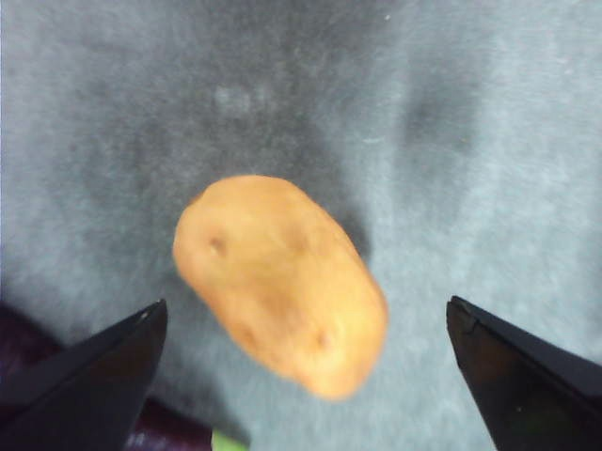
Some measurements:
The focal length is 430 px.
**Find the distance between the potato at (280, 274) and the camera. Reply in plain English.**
Its depth is about 0.147 metres.

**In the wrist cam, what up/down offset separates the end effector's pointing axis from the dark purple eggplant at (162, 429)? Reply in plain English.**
You need 0.065 metres down.

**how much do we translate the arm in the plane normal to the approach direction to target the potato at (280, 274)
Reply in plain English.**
Approximately 0.009 metres to the left and 0.005 metres up.

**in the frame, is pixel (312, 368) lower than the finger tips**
Yes.

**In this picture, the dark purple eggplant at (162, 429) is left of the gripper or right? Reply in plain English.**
It's left for the dark purple eggplant at (162, 429).

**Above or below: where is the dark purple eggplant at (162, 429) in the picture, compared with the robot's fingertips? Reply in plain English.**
The dark purple eggplant at (162, 429) appears below the robot's fingertips in the picture.

